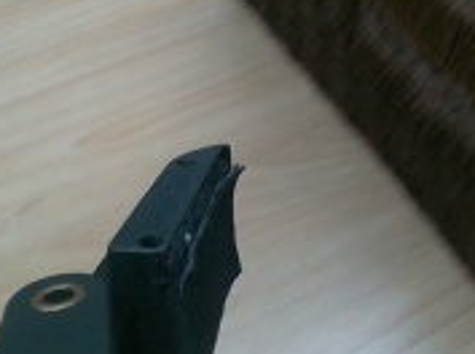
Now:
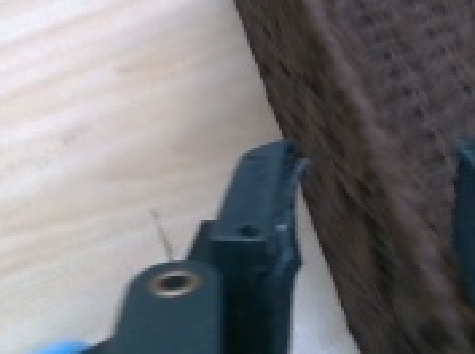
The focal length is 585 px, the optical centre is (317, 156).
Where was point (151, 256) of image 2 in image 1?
hidden
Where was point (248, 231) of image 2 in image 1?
on the gripper
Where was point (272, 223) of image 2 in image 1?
on the gripper
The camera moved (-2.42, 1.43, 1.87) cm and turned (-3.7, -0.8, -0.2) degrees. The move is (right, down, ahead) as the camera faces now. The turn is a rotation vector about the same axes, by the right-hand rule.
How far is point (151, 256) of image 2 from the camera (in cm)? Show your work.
Same point in image 1: hidden, so can't triangulate
Depth by eye ≈ 22.3 cm
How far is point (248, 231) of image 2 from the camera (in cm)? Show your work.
Same point in image 1: it moves with the camera, so can't triangulate
Depth by eye ≈ 7.8 cm
